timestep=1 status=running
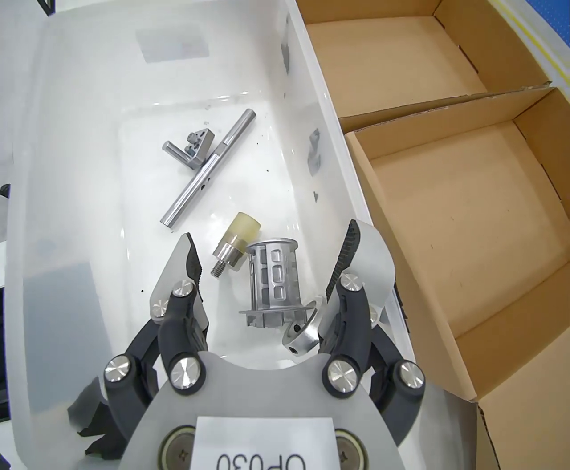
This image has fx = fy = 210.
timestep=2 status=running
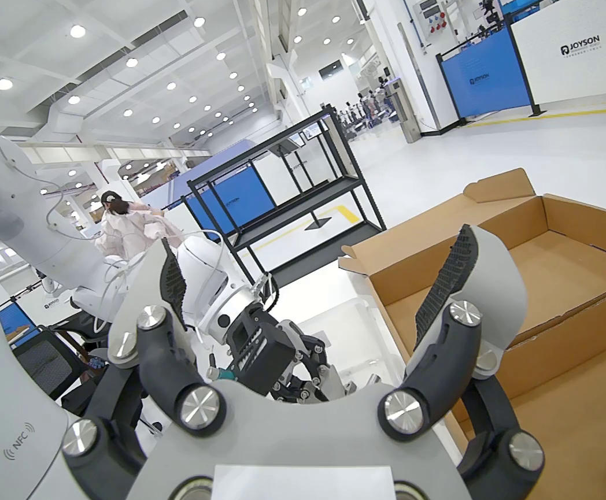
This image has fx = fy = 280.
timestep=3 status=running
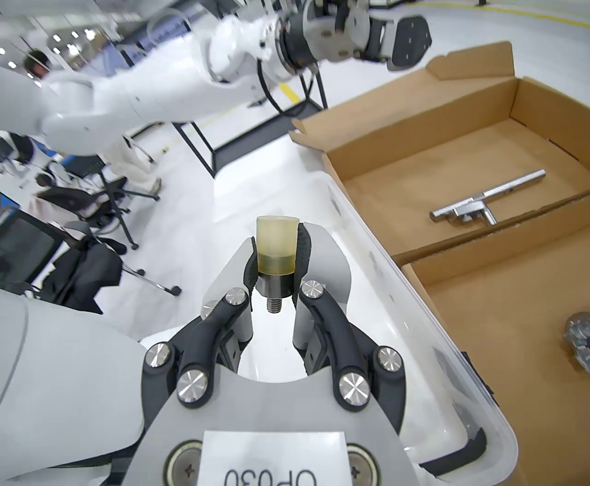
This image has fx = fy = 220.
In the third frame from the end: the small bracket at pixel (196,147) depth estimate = 21.5 cm
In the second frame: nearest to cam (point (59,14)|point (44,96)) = point (59,14)
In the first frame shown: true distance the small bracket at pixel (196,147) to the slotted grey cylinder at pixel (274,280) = 15.2 cm
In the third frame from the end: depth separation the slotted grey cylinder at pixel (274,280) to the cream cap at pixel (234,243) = 2.5 cm
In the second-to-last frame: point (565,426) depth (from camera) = 23.5 cm
